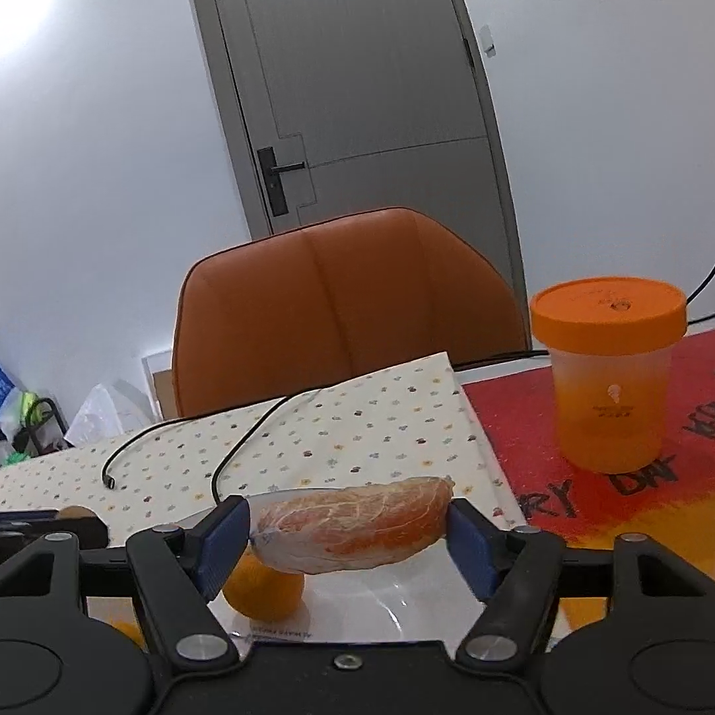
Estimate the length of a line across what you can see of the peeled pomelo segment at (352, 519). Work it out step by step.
Physical size ≈ 2.2 cm
Endpoints: (348, 488), (360, 569)
Size in the image = √((360 − 348)² + (569 − 488)²) = 82 px
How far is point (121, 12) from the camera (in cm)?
123.6
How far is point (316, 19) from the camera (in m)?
1.306
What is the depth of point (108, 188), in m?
1.497
